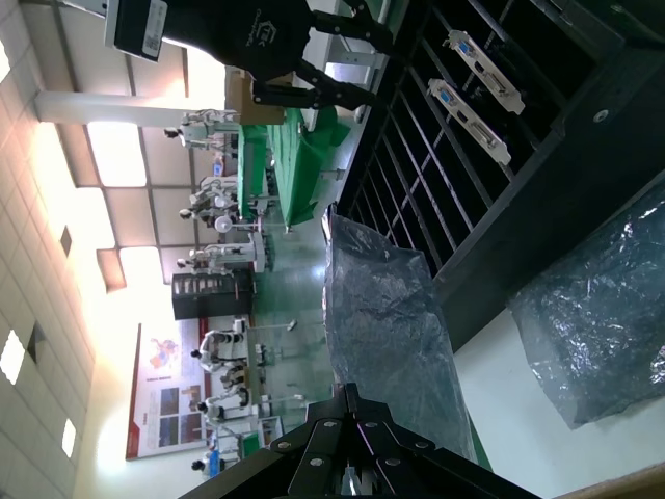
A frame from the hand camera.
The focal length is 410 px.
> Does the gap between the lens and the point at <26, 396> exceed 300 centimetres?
Yes.
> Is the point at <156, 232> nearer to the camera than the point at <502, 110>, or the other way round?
The point at <502, 110>.
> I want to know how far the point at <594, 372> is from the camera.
~41 centimetres.
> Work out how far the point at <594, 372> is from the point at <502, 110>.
~28 centimetres.
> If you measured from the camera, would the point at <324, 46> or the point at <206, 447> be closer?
The point at <324, 46>.
